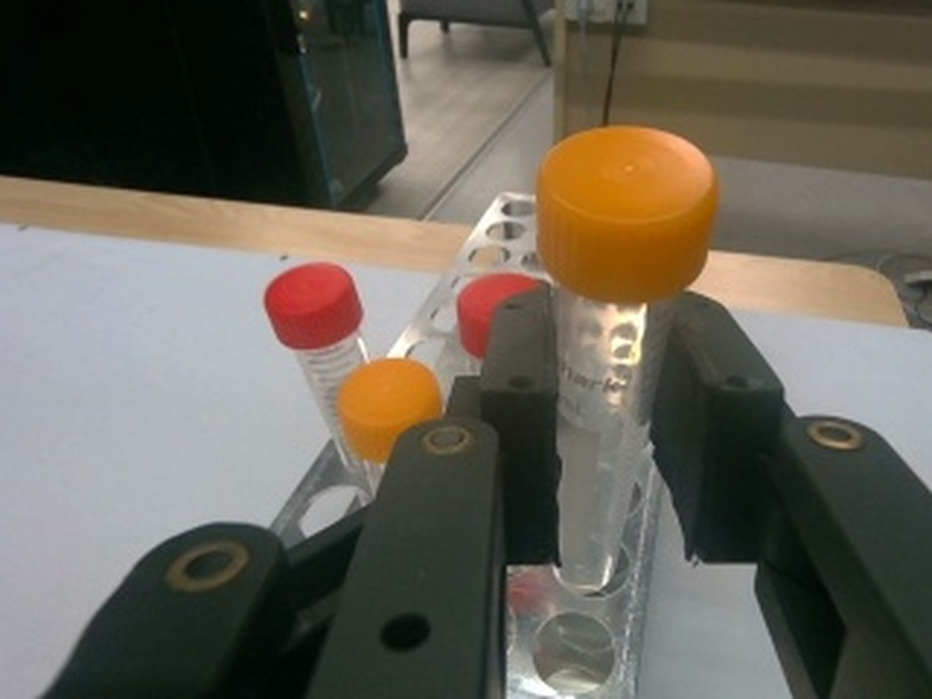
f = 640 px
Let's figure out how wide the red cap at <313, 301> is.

Roughly 20 mm

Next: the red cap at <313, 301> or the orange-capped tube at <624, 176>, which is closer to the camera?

The orange-capped tube

